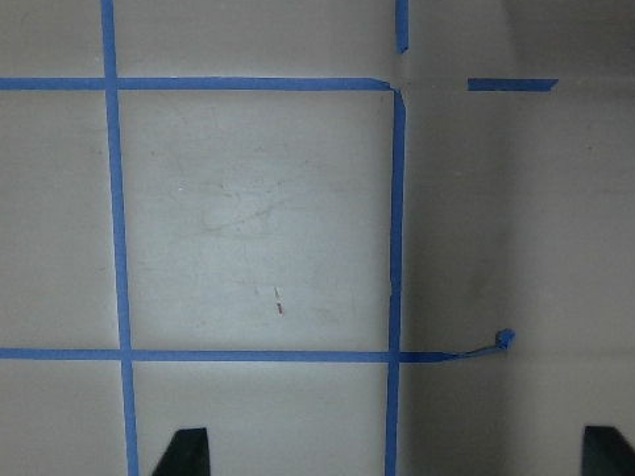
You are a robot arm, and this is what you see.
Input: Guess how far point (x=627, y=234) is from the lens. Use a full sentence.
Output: Relative to the camera, point (x=627, y=234) sits at a depth of 512 mm.
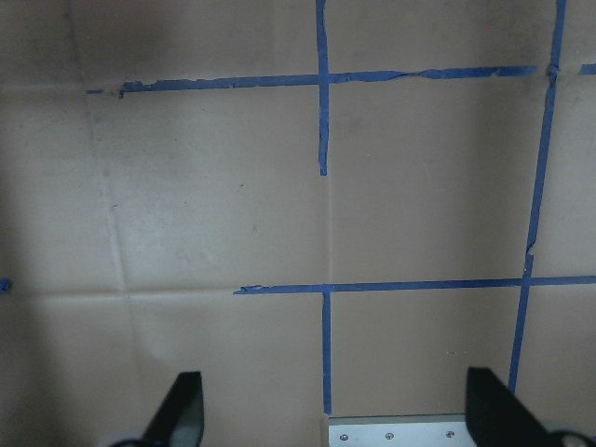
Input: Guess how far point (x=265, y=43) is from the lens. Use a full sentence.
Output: Relative to the camera, point (x=265, y=43) sits at a depth of 442 mm.
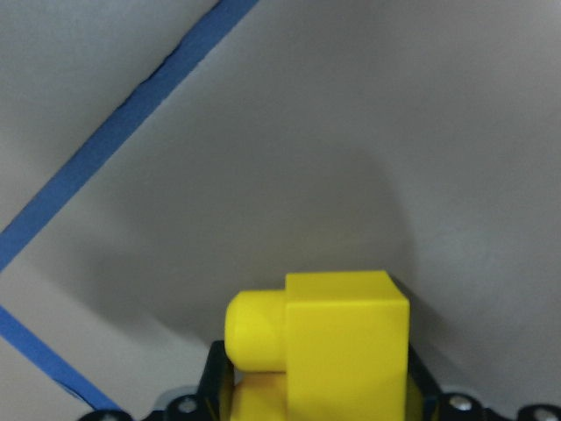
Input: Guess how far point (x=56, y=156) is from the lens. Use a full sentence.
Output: Relative to the camera, point (x=56, y=156) sits at a depth of 154 mm.
